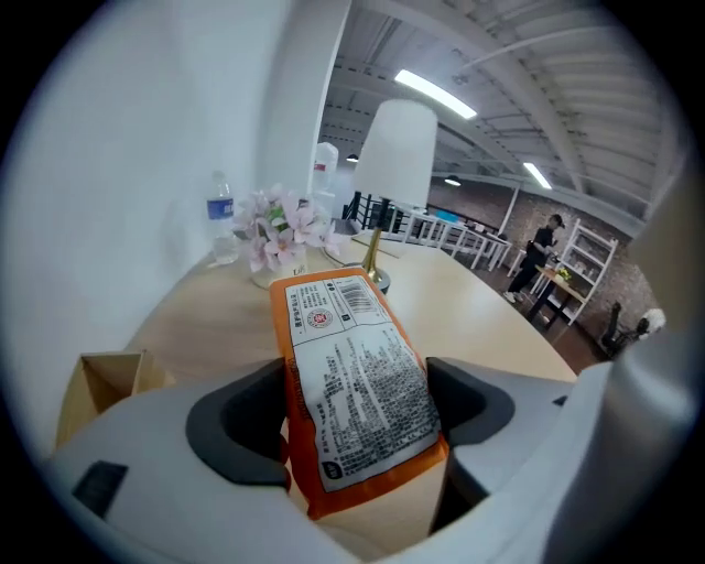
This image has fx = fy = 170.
Query: In this picture, how far from the camera is the point at [500, 306]?
[A] 1.429 m [B] 0.811 m [C] 0.460 m [D] 2.518 m
Result: [C] 0.460 m
Query: Less than 0.14 m between the lens and the point at [486, 337]?
[A] Yes [B] No
Result: [B] No
Query: In this picture, how far from the camera is the point at [480, 299]?
[A] 1.405 m [B] 0.475 m [C] 0.979 m [D] 0.682 m
Result: [B] 0.475 m
Query: Order the point at [288, 270] and the point at [380, 151] by distance to the camera: which is closest?
[A] the point at [380, 151] [B] the point at [288, 270]
Result: [A] the point at [380, 151]
Query: Distance of the point at [421, 275] from the lens?
[A] 2.502 m [B] 0.528 m [C] 1.149 m
Result: [B] 0.528 m
